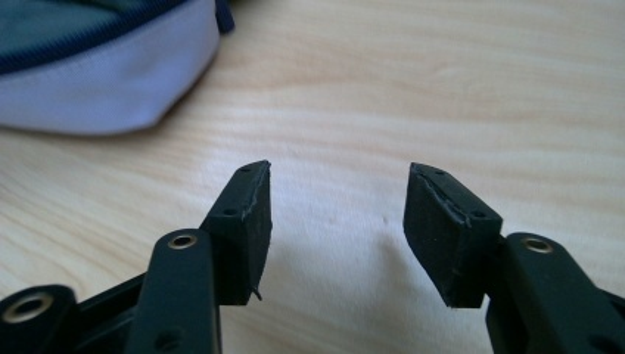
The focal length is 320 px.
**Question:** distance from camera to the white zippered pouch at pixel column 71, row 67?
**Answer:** ~0.109m.

